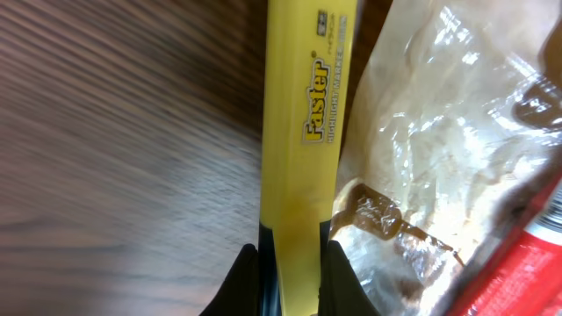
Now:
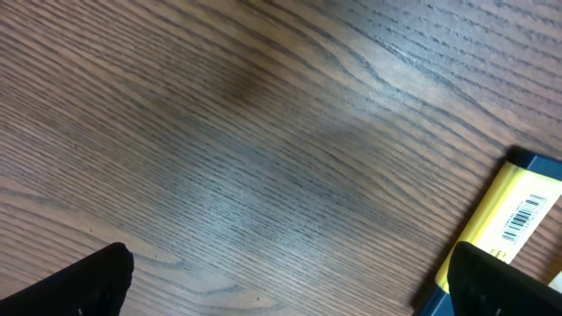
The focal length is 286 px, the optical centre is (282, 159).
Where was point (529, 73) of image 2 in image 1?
out of view
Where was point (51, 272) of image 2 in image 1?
out of view
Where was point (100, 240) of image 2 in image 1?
out of view
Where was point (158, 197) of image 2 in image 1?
out of view
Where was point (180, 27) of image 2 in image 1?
out of view
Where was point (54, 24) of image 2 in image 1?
out of view
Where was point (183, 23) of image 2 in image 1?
out of view
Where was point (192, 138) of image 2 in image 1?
out of view
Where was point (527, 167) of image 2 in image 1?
out of view
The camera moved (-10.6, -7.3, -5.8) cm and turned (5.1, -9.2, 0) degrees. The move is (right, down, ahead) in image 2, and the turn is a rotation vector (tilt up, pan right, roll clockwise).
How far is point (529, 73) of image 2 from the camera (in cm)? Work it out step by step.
In image 1: out of view, so can't triangulate
Depth ≈ 12.6 cm
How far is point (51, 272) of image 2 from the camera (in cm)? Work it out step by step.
In image 1: out of view, so can't triangulate
Depth ≈ 19.6 cm
